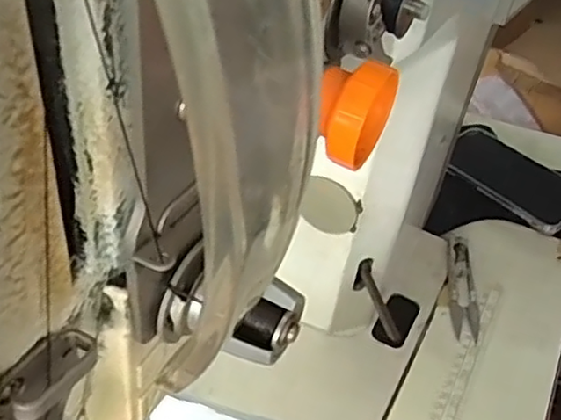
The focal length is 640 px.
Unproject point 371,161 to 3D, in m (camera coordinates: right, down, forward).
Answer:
(0.058, -0.031, 0.402)

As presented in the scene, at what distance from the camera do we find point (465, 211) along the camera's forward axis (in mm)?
629

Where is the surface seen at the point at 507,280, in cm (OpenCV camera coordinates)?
(20.8, 6.6, 56.9)

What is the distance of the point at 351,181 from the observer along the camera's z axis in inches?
16.26

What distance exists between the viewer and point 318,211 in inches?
17.21

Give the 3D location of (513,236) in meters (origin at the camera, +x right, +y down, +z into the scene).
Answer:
(0.231, 0.028, 0.613)

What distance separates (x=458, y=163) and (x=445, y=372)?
24.5 centimetres

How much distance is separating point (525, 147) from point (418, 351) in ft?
0.99

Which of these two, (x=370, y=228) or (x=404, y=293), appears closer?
(x=370, y=228)

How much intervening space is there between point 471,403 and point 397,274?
13.0cm

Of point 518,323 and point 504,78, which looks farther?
point 504,78

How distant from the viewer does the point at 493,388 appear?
494 millimetres

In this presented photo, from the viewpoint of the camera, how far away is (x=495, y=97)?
1276 mm

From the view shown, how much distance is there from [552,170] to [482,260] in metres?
0.16

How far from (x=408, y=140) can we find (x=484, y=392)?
0.23m

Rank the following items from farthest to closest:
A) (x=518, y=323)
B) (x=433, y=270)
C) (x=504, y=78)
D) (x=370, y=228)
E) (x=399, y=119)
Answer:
(x=504, y=78) > (x=433, y=270) > (x=518, y=323) > (x=370, y=228) > (x=399, y=119)

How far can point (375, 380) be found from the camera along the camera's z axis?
0.50 metres

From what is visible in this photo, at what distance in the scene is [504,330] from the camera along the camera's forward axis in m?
0.53

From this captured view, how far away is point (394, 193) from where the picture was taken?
16.55 inches

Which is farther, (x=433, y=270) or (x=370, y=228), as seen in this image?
(x=433, y=270)

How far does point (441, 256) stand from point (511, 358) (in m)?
0.12

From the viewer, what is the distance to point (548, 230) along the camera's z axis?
603 millimetres

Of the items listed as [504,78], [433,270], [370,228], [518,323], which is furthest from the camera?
[504,78]
